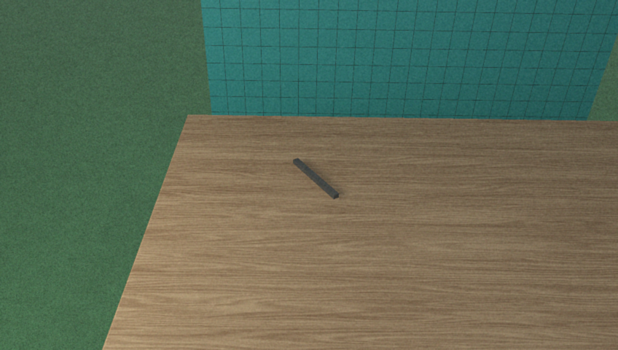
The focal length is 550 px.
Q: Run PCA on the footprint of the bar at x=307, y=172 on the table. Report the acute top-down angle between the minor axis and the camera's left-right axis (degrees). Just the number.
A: 34
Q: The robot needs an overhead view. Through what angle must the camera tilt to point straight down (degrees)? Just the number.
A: 54
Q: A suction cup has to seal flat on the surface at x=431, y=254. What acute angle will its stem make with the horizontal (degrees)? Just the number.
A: 90
